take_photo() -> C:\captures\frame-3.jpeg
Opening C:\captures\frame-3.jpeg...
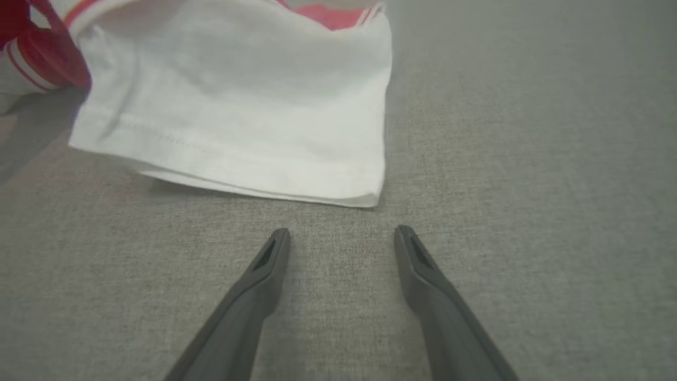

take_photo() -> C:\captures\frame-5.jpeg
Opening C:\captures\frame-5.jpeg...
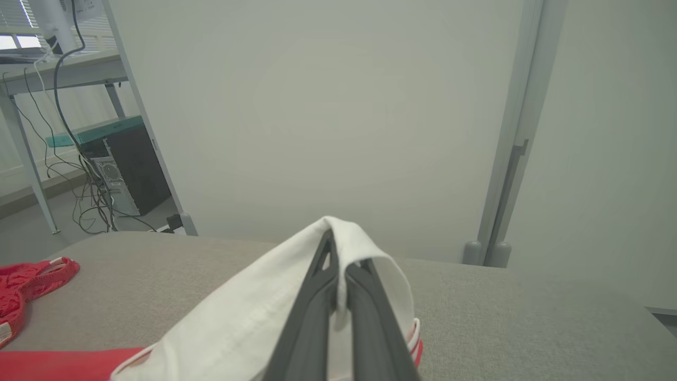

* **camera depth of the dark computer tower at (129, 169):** 107.2 cm.
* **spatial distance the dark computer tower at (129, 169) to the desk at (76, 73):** 43.1 cm.
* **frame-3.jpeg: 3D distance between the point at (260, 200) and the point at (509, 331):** 10.3 cm.
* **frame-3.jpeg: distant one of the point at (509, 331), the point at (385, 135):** The point at (385, 135).
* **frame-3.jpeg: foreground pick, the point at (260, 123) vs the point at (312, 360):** The point at (312, 360).
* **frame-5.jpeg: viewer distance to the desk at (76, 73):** 74.2 cm.
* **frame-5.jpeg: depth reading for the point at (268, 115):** 65.6 cm.
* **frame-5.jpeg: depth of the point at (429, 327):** 30.4 cm.
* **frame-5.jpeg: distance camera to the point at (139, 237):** 54.0 cm.
